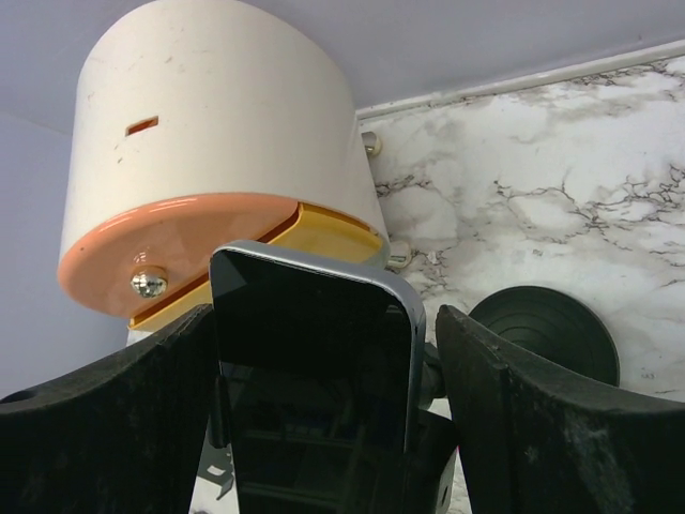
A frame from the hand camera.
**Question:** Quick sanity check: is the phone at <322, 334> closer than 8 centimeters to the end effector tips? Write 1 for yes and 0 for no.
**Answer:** 1

